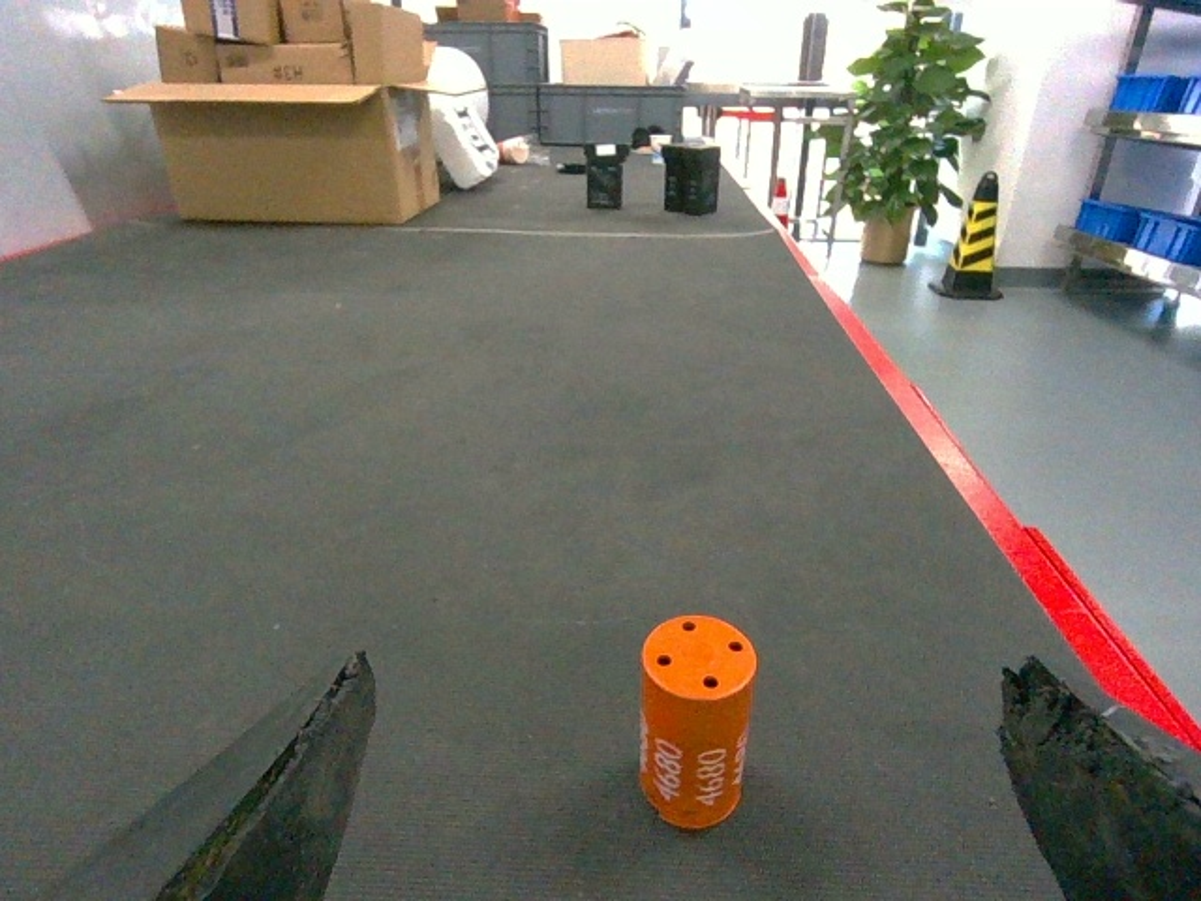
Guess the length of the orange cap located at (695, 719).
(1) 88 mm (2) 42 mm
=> 1
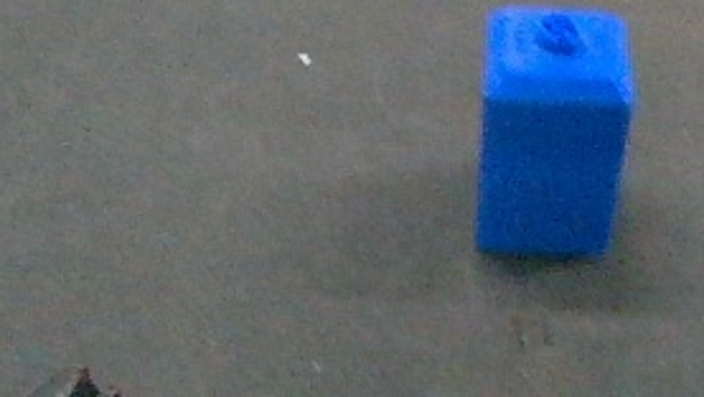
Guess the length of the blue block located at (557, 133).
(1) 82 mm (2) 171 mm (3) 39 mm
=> 1
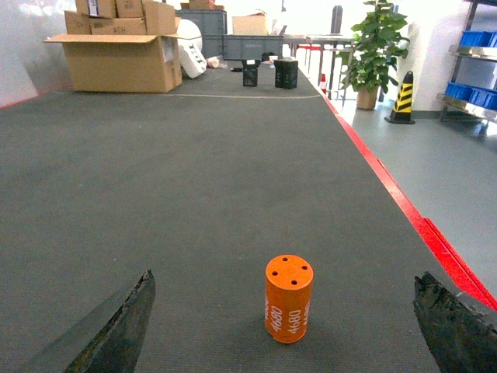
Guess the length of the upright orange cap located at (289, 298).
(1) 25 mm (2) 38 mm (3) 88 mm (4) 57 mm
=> 3
